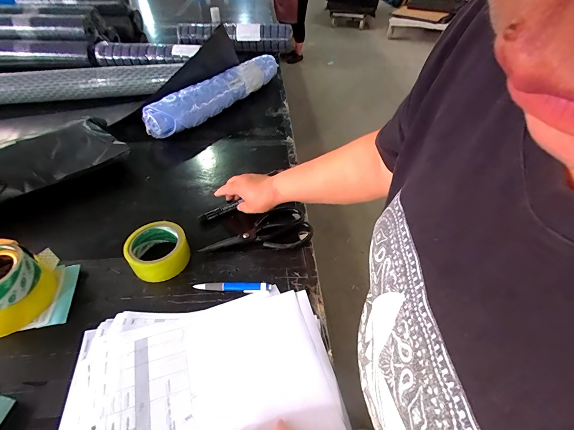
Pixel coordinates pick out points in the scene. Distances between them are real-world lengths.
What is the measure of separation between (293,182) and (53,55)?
49.65 inches

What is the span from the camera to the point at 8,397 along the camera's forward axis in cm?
36.7

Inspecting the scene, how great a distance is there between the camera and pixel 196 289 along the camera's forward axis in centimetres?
48.3

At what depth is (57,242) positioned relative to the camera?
0.520 m

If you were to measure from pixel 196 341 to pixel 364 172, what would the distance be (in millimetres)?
348

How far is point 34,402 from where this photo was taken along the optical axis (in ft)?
1.238

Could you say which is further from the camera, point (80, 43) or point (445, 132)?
point (80, 43)

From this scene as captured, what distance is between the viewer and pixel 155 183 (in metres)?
0.674

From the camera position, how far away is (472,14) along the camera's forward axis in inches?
8.96

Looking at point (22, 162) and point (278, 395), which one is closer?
point (278, 395)

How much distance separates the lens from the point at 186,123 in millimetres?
808

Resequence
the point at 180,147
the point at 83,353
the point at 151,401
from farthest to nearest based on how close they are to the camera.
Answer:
the point at 180,147, the point at 83,353, the point at 151,401

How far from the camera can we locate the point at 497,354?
14.2 centimetres

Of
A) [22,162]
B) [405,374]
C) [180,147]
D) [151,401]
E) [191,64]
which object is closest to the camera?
[405,374]

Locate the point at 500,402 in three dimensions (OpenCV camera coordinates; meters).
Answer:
(0.098, 0.085, 0.134)

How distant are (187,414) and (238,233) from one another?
0.993ft

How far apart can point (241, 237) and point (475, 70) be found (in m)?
0.430

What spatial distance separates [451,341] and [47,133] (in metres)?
0.811

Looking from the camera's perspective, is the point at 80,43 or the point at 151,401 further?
the point at 80,43

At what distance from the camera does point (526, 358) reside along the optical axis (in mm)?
130

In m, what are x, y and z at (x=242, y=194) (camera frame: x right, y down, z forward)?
(-0.083, -0.037, 0.547)

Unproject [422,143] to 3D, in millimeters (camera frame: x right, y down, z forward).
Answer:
(118, -62, 257)

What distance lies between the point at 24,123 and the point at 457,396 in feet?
3.896
